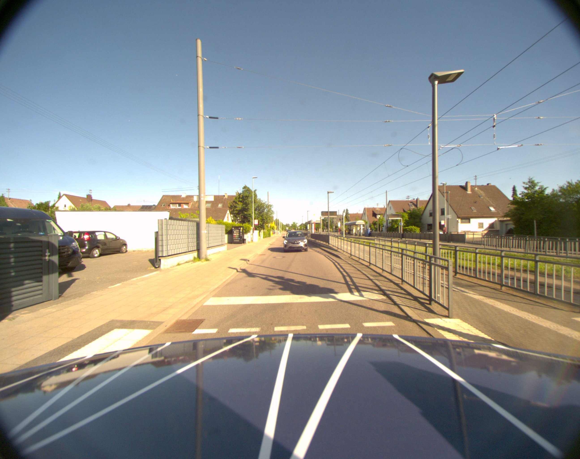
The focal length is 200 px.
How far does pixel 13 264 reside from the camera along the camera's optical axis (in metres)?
3.66

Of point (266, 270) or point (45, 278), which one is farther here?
point (266, 270)

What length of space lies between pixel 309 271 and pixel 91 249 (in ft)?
38.7

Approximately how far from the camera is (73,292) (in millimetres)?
5381

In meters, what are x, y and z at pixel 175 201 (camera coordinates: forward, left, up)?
(47.98, 27.16, 7.09)

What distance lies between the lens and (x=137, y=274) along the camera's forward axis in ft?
25.1

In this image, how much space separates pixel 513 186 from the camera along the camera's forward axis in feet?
210

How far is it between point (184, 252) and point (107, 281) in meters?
2.96

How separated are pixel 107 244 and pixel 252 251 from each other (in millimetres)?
8931

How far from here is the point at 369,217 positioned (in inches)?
2856

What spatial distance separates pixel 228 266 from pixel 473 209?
4344cm

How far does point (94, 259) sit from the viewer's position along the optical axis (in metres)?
11.1

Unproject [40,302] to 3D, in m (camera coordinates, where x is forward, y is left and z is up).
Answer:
(4.06, 5.00, -1.40)

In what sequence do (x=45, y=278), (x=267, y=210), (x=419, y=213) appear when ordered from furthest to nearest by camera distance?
1. (x=419, y=213)
2. (x=267, y=210)
3. (x=45, y=278)

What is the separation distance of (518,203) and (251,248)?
23.9m

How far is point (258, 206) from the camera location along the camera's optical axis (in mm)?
36062

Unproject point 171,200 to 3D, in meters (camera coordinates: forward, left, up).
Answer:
(49.39, 29.00, 7.57)

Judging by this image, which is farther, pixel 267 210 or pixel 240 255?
pixel 267 210

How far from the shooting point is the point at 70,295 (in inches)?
201

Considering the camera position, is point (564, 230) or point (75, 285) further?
point (564, 230)

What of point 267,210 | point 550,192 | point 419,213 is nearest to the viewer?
point 550,192

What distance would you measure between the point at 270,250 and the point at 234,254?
15.6ft

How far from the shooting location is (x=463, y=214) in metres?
34.6
